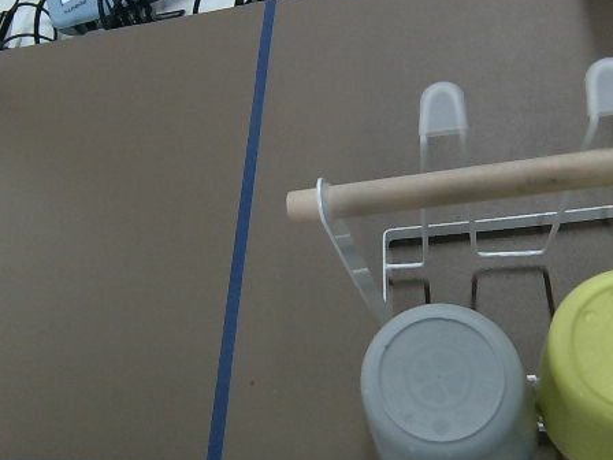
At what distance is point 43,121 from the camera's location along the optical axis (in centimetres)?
58.1

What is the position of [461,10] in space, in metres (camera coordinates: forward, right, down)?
(0.498, 0.122, -0.172)

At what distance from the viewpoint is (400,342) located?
0.23 metres

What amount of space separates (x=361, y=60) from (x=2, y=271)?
335 millimetres

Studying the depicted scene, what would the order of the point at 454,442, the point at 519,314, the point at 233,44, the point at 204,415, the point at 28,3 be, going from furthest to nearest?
the point at 28,3, the point at 233,44, the point at 204,415, the point at 519,314, the point at 454,442

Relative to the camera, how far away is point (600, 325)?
8.27 inches

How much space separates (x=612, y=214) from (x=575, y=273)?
0.04 metres

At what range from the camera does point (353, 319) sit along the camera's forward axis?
0.41m

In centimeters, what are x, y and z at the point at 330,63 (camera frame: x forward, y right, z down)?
(51.3, 1.9, -13.4)

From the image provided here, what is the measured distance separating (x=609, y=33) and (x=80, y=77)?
0.45m

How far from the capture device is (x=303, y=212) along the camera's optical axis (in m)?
0.25

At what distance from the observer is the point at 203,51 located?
0.56 metres

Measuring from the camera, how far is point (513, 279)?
0.39 m

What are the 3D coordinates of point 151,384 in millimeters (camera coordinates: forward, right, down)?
(430, -105, 105)

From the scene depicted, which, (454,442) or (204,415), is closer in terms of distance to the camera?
(454,442)

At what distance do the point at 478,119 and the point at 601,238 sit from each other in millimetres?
121

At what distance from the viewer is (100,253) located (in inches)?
19.44

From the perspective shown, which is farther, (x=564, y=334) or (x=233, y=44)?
(x=233, y=44)

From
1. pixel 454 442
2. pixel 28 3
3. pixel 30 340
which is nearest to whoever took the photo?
pixel 454 442

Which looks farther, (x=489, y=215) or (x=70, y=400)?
(x=70, y=400)

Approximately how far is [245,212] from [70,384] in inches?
6.84

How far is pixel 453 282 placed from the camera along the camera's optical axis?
395mm

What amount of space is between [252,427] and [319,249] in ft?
0.41
